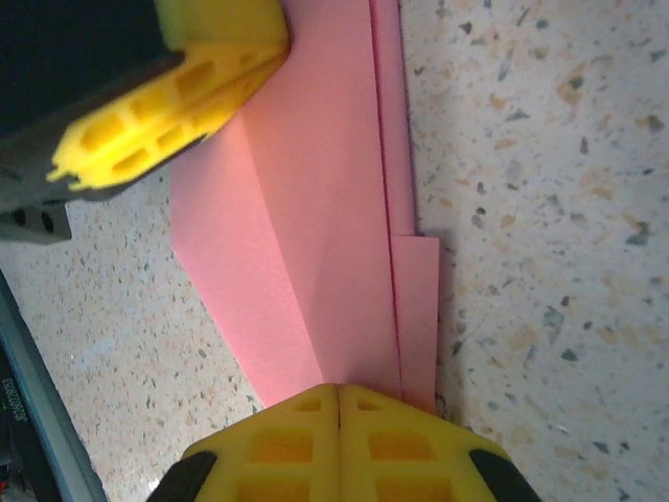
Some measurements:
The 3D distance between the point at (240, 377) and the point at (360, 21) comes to 9.9 cm.
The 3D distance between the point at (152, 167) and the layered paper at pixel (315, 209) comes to 4.9 cm.
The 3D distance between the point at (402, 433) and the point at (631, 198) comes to 5.2 cm.
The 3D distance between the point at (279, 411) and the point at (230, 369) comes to 5.4 cm.
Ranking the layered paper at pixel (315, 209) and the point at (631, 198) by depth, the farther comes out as the layered paper at pixel (315, 209).
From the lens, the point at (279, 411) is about 7.7 cm away.
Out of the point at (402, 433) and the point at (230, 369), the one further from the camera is the point at (230, 369).
